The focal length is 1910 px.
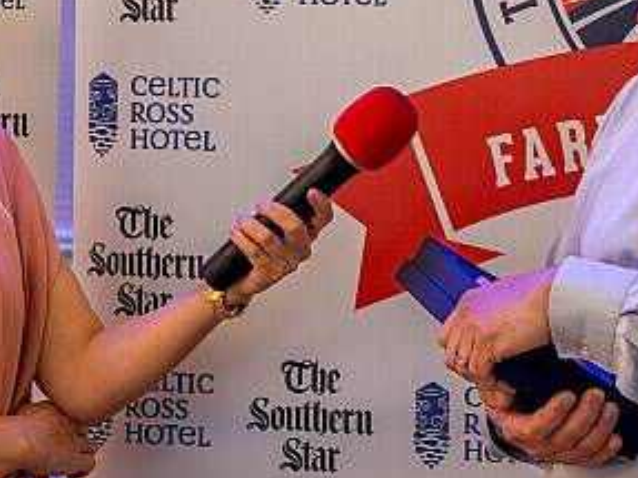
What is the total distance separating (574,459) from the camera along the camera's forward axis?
6.85ft

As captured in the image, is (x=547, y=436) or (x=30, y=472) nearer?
(x=547, y=436)

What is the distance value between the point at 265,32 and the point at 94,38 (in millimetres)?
251

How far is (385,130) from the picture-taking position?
222cm

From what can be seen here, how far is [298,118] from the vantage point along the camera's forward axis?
266 centimetres

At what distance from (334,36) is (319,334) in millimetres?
416

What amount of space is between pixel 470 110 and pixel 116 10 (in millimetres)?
528

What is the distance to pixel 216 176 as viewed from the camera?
8.84ft

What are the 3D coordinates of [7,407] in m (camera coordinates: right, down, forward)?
(-0.40, 0.22, 2.47)

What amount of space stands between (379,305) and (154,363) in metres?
0.35

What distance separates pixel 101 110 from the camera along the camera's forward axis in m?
2.72

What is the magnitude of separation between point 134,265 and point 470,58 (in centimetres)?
57

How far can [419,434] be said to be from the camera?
2645 millimetres

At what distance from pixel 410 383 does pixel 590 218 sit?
1.58ft

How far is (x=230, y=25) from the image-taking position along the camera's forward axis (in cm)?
267

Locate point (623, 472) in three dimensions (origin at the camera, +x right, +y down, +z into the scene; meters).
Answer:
(0.34, 0.26, 2.10)

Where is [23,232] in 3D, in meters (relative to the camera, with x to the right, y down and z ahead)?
(-0.39, -0.01, 2.51)

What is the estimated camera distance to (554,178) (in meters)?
2.57

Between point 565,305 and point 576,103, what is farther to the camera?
point 576,103

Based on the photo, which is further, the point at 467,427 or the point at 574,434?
the point at 467,427

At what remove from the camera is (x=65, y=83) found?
2742 mm
